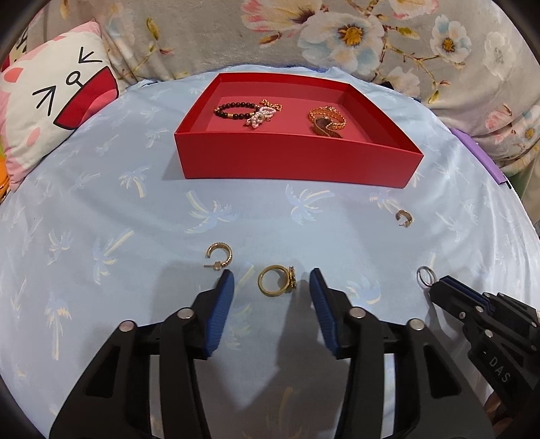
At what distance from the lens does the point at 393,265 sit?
0.463 feet

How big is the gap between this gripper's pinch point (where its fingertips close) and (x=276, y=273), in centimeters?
0.5

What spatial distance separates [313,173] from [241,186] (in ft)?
0.220

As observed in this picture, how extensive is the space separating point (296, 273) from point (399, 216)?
121mm

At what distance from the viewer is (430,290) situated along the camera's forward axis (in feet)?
0.402

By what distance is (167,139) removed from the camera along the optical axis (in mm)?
232

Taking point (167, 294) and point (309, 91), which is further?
point (309, 91)

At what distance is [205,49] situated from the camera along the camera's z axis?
1.192 ft

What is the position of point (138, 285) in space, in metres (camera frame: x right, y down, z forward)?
(-0.090, 0.045, 0.116)

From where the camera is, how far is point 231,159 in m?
0.170

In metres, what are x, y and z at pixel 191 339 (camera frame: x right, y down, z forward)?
(-0.029, 0.045, 0.064)

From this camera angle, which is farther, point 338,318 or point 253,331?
point 253,331

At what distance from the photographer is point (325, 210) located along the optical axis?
0.567ft

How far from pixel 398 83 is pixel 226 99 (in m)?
0.501

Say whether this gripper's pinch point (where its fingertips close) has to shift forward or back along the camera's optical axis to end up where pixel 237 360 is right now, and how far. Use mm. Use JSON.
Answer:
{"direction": "back", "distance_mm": 34}

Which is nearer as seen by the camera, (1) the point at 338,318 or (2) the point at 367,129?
(1) the point at 338,318

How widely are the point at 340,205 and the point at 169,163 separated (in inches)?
7.02

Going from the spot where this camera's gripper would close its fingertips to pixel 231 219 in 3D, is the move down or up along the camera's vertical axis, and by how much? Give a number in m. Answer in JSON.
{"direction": "up", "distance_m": 0.034}

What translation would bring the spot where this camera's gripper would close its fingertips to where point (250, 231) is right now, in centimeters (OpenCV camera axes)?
(-1.5, -2.6, 2.3)

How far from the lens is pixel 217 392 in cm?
8.2

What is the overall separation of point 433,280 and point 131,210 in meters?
0.272

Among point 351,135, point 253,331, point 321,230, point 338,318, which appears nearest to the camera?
point 338,318

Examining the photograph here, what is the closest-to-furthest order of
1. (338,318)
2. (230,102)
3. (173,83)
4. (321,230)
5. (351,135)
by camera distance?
1. (338,318)
2. (321,230)
3. (351,135)
4. (230,102)
5. (173,83)

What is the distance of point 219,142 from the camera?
0.512 feet

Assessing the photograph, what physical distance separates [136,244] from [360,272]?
171mm

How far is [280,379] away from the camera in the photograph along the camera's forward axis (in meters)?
0.090

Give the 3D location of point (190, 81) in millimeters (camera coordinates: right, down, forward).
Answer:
(-173, -296, 352)
